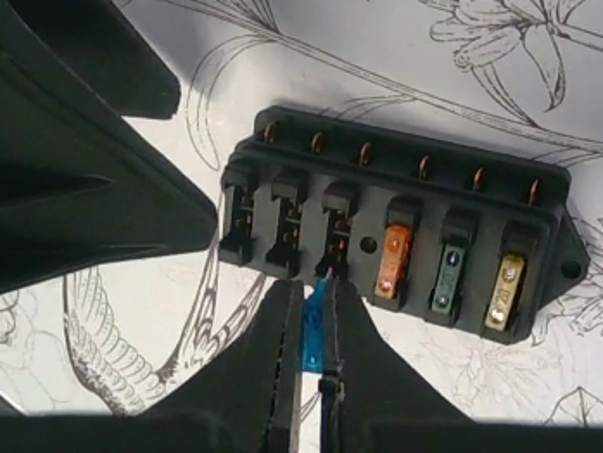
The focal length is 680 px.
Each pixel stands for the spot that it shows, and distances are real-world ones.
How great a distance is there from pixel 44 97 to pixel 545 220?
120 millimetres

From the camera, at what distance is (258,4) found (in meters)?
0.207

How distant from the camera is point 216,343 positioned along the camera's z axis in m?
0.255

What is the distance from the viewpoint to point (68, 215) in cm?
15.1

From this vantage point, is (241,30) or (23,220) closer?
(23,220)

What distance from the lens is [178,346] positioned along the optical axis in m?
0.263

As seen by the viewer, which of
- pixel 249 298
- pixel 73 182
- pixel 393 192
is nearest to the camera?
pixel 73 182

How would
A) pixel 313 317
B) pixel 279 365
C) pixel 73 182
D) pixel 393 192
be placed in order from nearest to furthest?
1. pixel 279 365
2. pixel 313 317
3. pixel 73 182
4. pixel 393 192

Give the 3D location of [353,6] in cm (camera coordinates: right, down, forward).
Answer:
(1.5, -6.4, 19.5)

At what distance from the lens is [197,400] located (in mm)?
82

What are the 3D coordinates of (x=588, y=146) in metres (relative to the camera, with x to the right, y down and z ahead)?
(0.078, -0.022, 0.182)

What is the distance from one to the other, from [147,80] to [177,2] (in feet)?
0.108

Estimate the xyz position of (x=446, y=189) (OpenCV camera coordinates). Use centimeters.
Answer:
(3.8, -1.0, 17.9)

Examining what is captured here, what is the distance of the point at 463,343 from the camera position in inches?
8.45

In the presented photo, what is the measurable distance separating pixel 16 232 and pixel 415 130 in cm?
11.2

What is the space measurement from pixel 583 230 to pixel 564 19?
0.058 m

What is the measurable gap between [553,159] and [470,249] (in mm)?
38

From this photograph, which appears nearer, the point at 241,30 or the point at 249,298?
the point at 241,30

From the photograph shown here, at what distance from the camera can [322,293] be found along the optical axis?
0.132 m

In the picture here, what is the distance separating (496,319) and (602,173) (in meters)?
0.051

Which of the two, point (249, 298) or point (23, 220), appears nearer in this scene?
point (23, 220)

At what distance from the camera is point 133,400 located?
0.925ft

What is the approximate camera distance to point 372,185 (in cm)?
18.2
